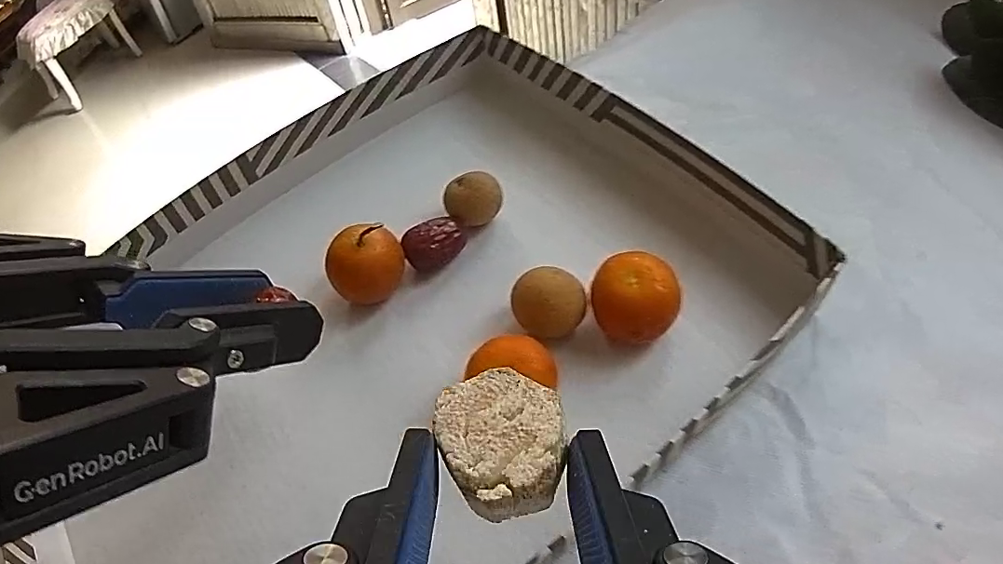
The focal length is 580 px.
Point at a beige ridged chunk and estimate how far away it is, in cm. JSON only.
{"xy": [499, 425], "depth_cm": 11.8}
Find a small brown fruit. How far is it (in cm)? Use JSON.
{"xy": [474, 199], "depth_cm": 23.7}
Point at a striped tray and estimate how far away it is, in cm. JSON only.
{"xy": [272, 208], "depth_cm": 27.7}
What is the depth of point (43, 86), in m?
2.401
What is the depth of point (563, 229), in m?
0.246
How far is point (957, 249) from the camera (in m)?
0.214
